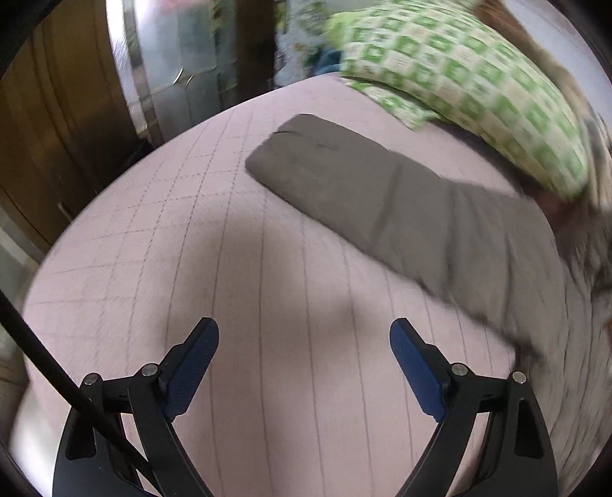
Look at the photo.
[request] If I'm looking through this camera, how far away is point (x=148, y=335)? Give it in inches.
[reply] about 5.7 inches
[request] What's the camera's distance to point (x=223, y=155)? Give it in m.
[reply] about 0.253 metres
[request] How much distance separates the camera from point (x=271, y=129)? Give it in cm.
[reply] about 28.7 centimetres
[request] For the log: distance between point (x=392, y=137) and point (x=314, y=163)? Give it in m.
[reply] about 0.170 metres
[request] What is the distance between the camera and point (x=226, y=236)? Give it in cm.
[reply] about 19.6 centimetres
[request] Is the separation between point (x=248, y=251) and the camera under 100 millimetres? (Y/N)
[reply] N
